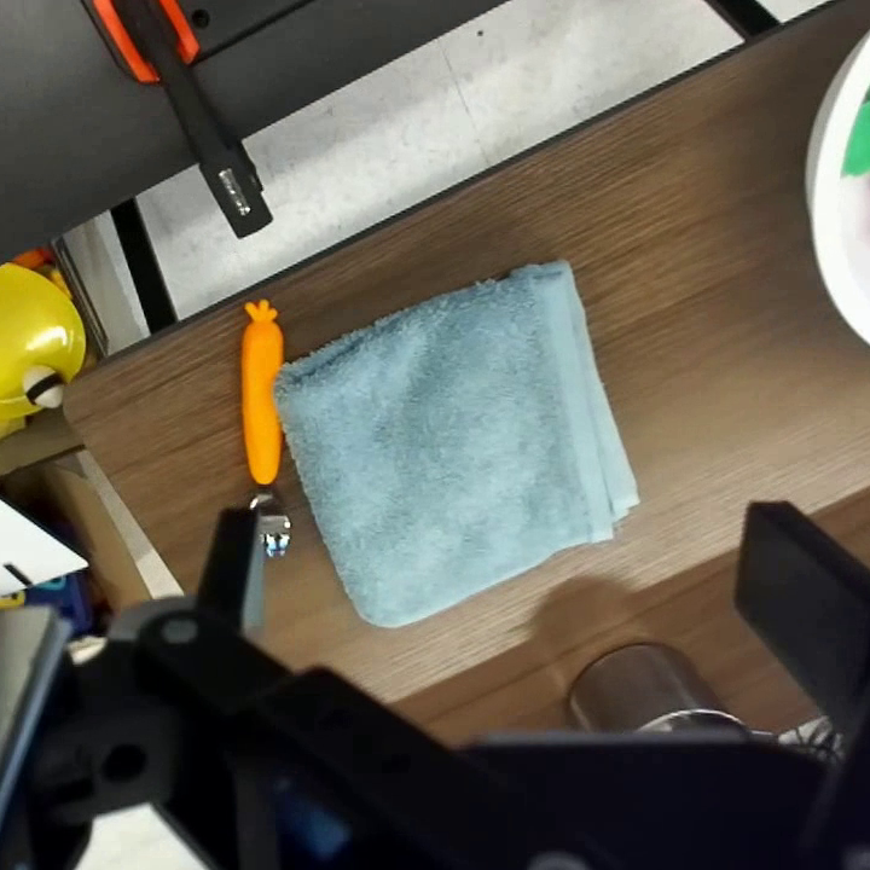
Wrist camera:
- Please tell me the depth of the fork as seen from the camera. Give it in inches.
- 17.2 inches.
- Distance from the fork located at x=262, y=400 to the folded blue-grey cloth located at x=448, y=448 (inches)?
- 3.9 inches.
- From this photo, how wide is the folded blue-grey cloth (inches)?
- 6.5 inches.
- Tell me how far into the scene the folded blue-grey cloth sits, measured from the camera. Give it in inches.
- 17.9 inches.
